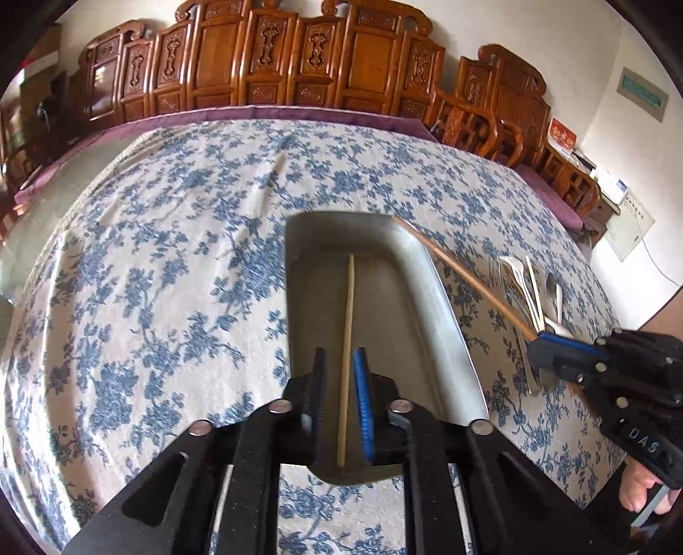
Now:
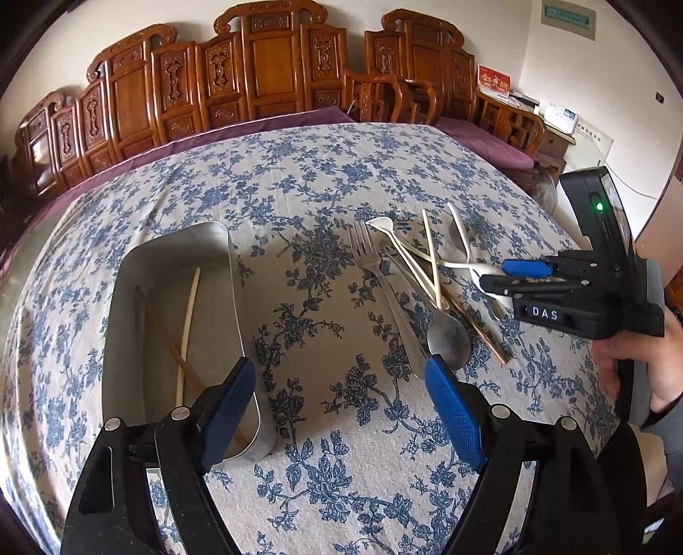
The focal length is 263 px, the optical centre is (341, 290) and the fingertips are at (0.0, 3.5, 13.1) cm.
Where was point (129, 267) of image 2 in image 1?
[292, 231]
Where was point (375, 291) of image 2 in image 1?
[505, 320]
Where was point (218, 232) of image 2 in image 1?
[396, 229]
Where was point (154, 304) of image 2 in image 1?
[305, 282]
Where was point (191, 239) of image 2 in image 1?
[365, 225]
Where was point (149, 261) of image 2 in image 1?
[306, 231]
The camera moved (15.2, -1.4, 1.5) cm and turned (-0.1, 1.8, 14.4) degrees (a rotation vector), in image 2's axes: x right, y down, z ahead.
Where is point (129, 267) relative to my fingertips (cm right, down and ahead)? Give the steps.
Match in image 1: (292, 231)
Lens distortion: too large to triangulate
Depth ≈ 20.1 cm
Right of the camera ≈ -21.3 cm
Down from the camera ≈ -2.3 cm
From the fingertips = (right, down, depth) - fingertips = (-21.3, -2.3, 20.1) - (0.0, 3.5, 13.1) = (-21.3, -5.8, 7.0) cm
Between the fingers? no
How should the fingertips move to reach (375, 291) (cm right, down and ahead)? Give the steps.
Match in image 1: (505, 320)
Lens distortion: too large to triangulate
Depth ≈ 25.1 cm
Right of the camera = (x - centre x) × depth / focal length = (375 - 341) × 25.1 / 263 = 3.2 cm
Down from the camera = (y - centre y) × depth / focal length = (291 - 290) × 25.1 / 263 = 0.1 cm
From the fingertips = (right, down, depth) - fingertips = (3.2, 0.1, 25.1) - (0.0, 3.5, 13.1) = (3.2, -3.4, 12.0) cm
Between the fingers? no
